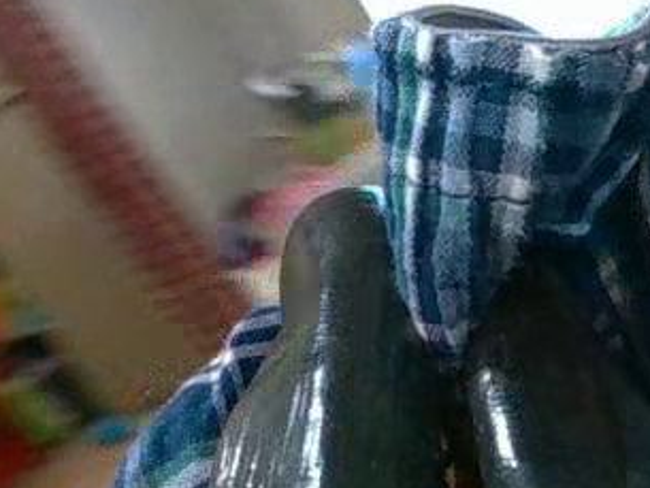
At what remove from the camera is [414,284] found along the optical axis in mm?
72

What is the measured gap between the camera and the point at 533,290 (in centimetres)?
7.0

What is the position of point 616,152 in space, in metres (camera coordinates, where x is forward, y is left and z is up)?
(0.075, -0.026, 0.008)

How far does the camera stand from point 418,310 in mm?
73

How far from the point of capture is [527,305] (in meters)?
0.068

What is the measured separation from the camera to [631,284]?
0.089m

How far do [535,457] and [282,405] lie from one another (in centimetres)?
1.8

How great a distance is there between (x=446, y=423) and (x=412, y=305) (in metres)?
0.011

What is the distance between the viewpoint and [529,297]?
2.72 inches

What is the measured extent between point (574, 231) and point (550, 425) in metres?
0.024

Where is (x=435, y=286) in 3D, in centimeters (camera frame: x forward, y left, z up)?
(7.0, -0.9, -0.3)

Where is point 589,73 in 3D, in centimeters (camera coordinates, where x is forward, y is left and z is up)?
(6.3, -2.0, 1.3)

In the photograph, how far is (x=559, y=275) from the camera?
2.92 inches

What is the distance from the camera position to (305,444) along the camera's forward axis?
0.202 ft

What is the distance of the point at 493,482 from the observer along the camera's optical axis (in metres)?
0.061
